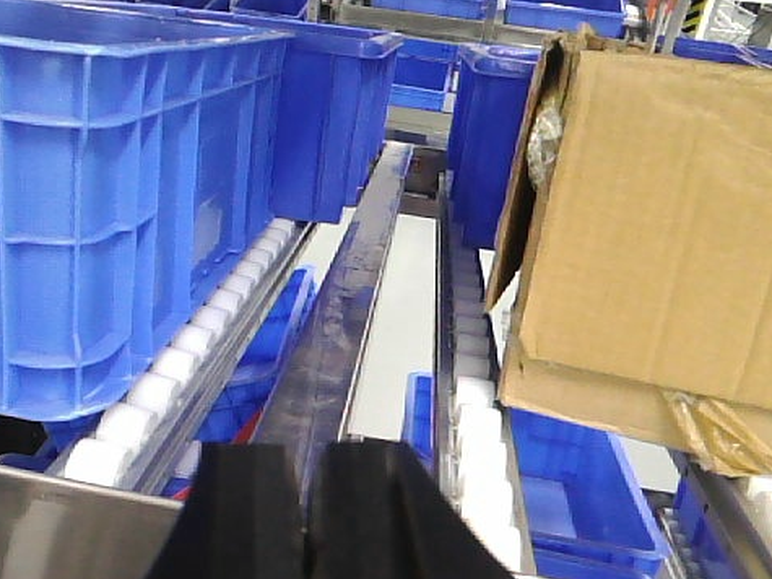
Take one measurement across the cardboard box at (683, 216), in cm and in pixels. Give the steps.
Physical size ≈ 19.4 cm
Edge pixels: (644, 440), (711, 64)
Size in pixels = sqrt((711 - 644)^2 + (440 - 64)^2) = 382 px
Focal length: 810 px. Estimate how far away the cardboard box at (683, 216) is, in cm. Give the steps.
Depth = focal length * physical size / size in pixels = 810 * 19.4 / 382 = 41.1 cm
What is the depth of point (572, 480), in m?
1.263
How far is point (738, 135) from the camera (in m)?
0.385
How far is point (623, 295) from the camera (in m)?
0.416
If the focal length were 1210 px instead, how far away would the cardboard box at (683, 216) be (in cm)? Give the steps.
Depth = focal length * physical size / size in pixels = 1210 * 19.4 / 382 = 61.5 cm
